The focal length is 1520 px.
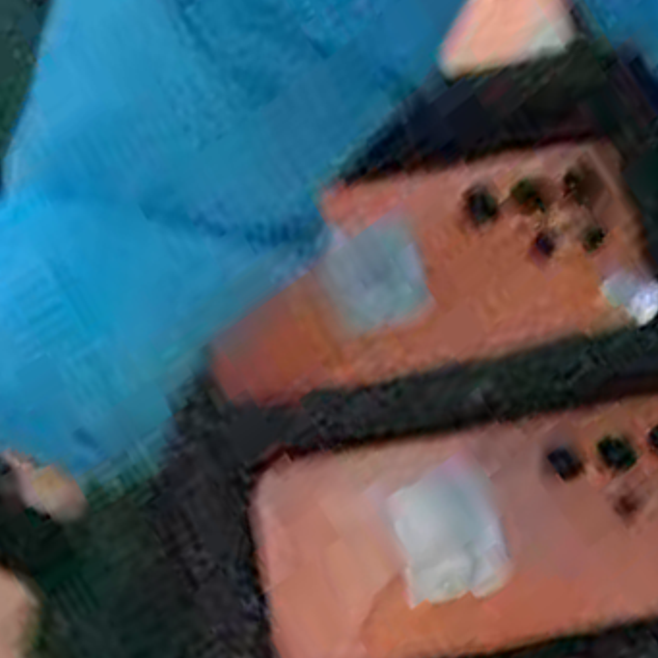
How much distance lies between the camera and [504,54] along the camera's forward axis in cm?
59.0

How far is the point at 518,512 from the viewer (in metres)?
0.55

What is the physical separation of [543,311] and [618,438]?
0.06 meters

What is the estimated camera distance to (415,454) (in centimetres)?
55.9

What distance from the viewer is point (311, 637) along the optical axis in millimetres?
534

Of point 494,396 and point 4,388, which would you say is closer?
point 4,388

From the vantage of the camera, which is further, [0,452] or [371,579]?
[371,579]

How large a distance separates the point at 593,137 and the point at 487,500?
0.496ft

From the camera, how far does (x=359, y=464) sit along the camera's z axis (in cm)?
55.8

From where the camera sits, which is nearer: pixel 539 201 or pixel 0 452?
pixel 0 452

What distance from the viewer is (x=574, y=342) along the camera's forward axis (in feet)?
1.90

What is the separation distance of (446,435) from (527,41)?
0.16m

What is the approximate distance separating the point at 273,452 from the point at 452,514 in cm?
7.1

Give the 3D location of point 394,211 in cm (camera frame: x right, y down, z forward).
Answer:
(2.5, -4.5, 59.0)

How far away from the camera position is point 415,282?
1.926 feet

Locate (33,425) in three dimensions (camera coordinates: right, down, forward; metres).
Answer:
(-0.087, 0.029, 0.449)

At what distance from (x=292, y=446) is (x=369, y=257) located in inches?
3.14

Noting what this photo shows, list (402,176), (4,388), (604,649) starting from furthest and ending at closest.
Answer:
(402,176), (604,649), (4,388)

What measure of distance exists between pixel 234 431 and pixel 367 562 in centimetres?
7.1

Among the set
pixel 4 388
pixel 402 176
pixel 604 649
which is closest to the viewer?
pixel 4 388

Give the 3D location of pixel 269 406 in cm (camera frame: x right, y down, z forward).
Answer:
(-2.2, 2.9, 57.0)

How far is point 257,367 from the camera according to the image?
573mm

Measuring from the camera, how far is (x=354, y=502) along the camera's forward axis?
550 millimetres
